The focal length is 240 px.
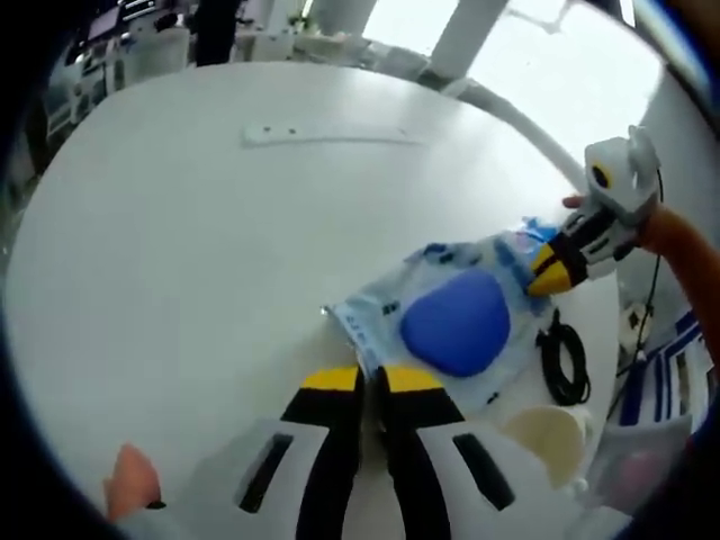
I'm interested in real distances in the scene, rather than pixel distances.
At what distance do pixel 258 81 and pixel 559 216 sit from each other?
80.7 cm

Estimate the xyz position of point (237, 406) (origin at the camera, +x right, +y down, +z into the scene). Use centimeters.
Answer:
(-7.1, 7.7, 9.7)

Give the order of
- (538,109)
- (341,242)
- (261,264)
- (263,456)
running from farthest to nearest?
(538,109)
(341,242)
(261,264)
(263,456)

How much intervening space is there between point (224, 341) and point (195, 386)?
1.34 inches

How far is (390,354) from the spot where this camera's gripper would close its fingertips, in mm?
19

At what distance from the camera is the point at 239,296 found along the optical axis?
0.435 feet

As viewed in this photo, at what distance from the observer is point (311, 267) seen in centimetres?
16.2

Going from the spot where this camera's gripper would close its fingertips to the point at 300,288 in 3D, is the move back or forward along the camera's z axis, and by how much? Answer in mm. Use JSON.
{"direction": "forward", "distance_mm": 27}

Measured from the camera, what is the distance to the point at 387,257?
190 millimetres

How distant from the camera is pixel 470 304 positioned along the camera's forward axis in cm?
17.1

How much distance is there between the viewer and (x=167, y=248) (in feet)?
0.42

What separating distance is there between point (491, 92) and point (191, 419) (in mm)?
2918

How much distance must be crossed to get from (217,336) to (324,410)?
0.08 m

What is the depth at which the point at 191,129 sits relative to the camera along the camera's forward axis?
0.686 ft

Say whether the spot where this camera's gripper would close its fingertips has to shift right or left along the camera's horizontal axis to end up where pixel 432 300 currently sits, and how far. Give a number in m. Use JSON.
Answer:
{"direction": "right", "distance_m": 0.047}

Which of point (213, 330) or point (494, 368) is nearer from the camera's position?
point (213, 330)

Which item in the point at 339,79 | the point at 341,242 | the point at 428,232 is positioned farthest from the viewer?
the point at 339,79

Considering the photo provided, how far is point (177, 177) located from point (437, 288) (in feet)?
0.85

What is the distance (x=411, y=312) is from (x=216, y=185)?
19.5 cm

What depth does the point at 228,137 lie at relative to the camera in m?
0.22

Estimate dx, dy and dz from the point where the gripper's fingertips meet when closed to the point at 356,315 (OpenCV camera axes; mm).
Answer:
(-5, -20, 16)

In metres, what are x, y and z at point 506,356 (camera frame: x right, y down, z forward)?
(0.112, 0.075, 0.160)

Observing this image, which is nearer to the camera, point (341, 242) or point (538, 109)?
point (341, 242)

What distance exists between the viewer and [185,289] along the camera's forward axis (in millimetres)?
120

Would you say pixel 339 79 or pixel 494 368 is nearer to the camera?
pixel 494 368

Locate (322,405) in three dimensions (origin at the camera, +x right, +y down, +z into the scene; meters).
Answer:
(-0.017, 0.052, 0.076)

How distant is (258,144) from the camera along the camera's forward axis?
22.4 centimetres
